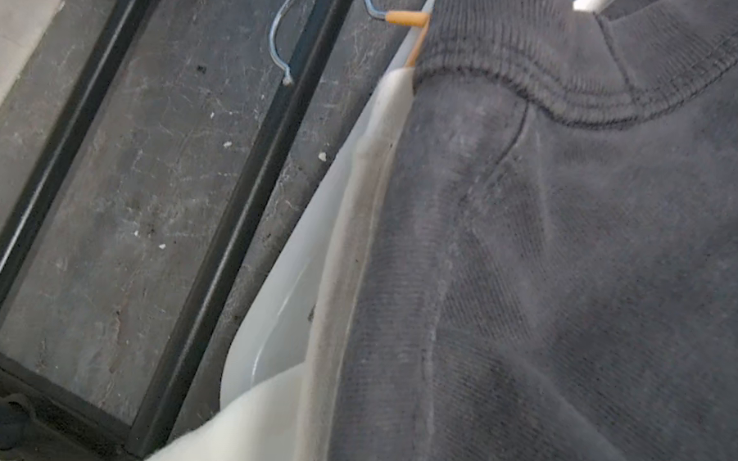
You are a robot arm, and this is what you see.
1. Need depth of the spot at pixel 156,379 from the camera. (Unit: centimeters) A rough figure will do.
About 27 cm.
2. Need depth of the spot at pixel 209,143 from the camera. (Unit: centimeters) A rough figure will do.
About 36 cm.
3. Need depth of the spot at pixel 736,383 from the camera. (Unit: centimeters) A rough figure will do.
About 10 cm.
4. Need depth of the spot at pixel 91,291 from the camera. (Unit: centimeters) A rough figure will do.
About 35 cm.
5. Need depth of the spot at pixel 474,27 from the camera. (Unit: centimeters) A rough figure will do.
About 11 cm.
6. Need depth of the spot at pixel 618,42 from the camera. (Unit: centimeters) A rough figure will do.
About 14 cm.
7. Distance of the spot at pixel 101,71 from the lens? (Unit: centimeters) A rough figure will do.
About 38 cm.
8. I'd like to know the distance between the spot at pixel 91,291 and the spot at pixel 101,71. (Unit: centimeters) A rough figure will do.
About 14 cm.
